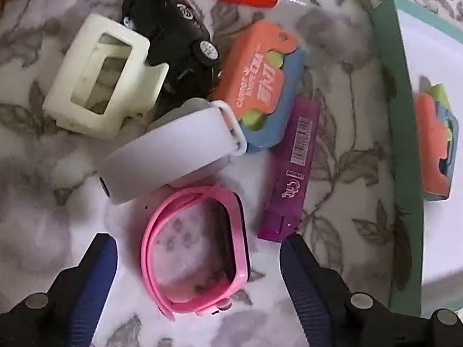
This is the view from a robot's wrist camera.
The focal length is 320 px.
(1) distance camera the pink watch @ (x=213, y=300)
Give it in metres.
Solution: Estimated at 0.14 m.
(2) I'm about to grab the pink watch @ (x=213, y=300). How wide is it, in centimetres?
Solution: Somewhere near 5 cm.
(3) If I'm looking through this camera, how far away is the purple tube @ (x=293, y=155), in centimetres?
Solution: Approximately 16 cm.
